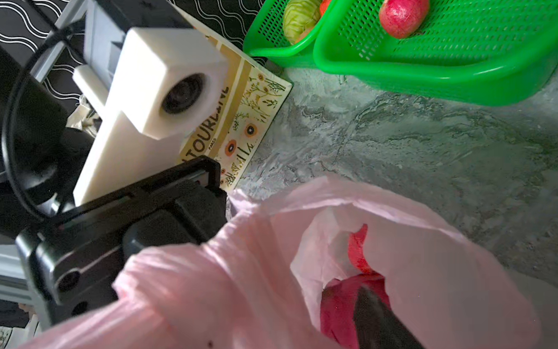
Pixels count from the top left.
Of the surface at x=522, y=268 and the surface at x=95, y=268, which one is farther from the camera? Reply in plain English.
the surface at x=522, y=268
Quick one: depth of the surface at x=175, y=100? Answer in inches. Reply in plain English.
3.7 inches.
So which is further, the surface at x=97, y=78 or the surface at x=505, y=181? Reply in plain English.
The surface at x=505, y=181, it's more distant.
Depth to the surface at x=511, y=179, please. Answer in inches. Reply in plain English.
That's 10.4 inches.
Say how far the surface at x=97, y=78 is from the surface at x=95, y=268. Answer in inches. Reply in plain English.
Somewhere around 2.7 inches.
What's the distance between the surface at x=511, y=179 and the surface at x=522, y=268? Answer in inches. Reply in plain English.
It's about 2.7 inches.
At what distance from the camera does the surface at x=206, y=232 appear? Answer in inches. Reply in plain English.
Looks like 5.0 inches.
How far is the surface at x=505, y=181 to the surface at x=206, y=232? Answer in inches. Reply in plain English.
Estimated: 10.6 inches.
